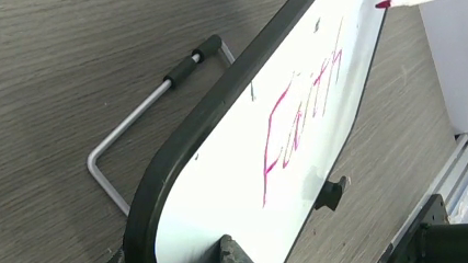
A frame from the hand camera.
required lateral move for the whiteboard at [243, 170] = right
